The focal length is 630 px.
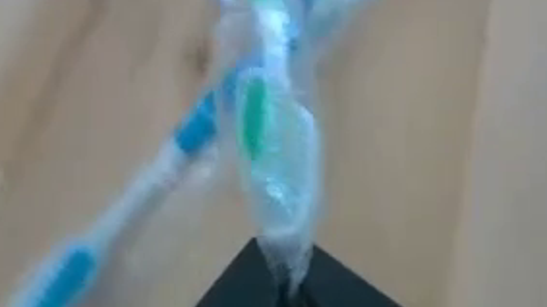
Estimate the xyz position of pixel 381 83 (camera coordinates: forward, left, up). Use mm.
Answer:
(170, -28, 19)

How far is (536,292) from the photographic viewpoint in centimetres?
13.8

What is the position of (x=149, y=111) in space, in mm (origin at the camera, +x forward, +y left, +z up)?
(186, 37, 13)

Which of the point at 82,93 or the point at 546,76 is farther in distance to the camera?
the point at 82,93

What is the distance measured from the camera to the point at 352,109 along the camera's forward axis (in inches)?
6.64

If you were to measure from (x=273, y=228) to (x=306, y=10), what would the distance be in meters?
0.089

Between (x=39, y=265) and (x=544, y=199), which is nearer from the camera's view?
(x=544, y=199)

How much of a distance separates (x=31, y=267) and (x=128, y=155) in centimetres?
4.2

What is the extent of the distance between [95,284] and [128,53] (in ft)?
0.252

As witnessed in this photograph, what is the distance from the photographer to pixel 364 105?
16.8 centimetres

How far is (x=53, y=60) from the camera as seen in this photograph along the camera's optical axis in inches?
8.09

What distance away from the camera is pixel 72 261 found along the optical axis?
0.155 m

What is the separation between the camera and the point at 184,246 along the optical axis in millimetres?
163

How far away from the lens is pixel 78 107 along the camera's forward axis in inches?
7.60

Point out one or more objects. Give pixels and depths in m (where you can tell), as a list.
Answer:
- blue toothbrush [163, 176]: 0.171 m
- green-and-white wrapped toothbrush [263, 80]

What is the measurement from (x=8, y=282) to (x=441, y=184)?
120mm

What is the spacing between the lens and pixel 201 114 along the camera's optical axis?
0.564 feet

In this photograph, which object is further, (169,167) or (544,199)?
(169,167)
